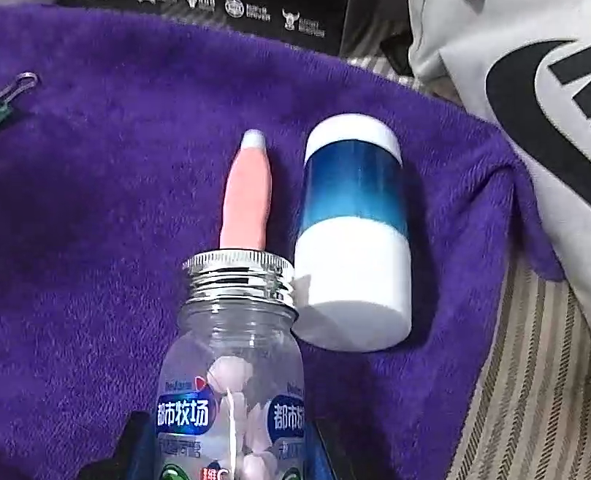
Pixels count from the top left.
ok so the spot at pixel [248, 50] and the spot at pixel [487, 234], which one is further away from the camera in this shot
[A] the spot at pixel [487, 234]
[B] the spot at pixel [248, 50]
[B]

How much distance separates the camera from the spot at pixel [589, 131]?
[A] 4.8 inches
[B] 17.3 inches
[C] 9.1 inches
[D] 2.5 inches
[A]

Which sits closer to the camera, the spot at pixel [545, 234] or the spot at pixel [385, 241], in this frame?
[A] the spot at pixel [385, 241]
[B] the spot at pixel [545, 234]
[A]

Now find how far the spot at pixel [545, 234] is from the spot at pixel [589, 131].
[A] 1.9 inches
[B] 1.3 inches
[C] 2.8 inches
[A]

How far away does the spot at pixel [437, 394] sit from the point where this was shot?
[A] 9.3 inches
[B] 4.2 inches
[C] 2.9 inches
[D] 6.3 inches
[B]

